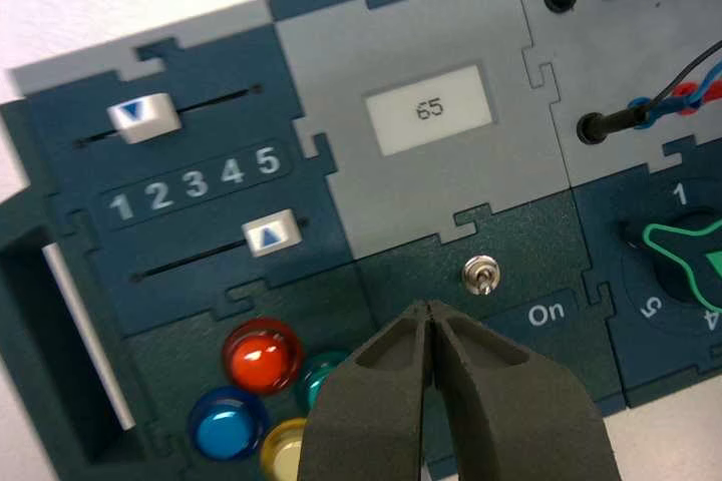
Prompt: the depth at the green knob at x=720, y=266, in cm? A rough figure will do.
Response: 18cm.

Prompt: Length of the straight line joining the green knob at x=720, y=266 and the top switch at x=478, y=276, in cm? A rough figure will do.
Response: 10cm.

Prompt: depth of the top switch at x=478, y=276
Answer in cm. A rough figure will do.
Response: 19cm.

